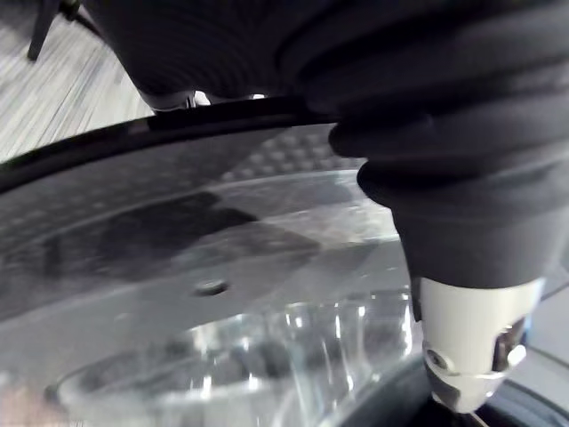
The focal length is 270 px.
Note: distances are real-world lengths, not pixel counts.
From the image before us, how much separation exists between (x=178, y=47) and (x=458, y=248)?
0.271 ft

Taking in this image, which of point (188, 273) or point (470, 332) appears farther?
point (188, 273)

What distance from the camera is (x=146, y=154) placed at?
0.07m

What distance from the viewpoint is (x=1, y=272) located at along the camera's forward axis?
0.07m

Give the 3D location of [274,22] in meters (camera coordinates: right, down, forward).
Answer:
(-0.003, -0.039, 0.052)

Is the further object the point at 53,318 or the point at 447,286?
the point at 53,318

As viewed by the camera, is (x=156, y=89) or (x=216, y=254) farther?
(x=216, y=254)

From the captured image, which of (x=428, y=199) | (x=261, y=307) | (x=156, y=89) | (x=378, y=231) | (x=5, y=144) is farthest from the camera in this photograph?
(x=5, y=144)

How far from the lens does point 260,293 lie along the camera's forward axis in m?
0.16

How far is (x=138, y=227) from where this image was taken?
118 millimetres

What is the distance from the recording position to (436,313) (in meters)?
0.07

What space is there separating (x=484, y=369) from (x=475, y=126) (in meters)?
0.07

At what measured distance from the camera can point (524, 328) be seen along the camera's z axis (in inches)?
3.10

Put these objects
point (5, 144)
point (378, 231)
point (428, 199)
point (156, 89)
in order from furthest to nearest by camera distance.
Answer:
point (5, 144) > point (378, 231) > point (156, 89) > point (428, 199)

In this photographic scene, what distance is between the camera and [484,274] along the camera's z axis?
61 millimetres

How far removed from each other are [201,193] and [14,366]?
0.12 metres

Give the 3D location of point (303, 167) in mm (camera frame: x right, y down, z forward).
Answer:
(4, -20, 95)

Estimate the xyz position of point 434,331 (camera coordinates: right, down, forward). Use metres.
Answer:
(0.041, 0.031, 0.078)

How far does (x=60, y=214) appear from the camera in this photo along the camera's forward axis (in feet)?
0.31

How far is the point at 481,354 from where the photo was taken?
0.07 m

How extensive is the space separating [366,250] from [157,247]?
4.36 inches

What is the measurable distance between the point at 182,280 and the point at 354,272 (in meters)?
0.10

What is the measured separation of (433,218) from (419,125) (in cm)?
2.0
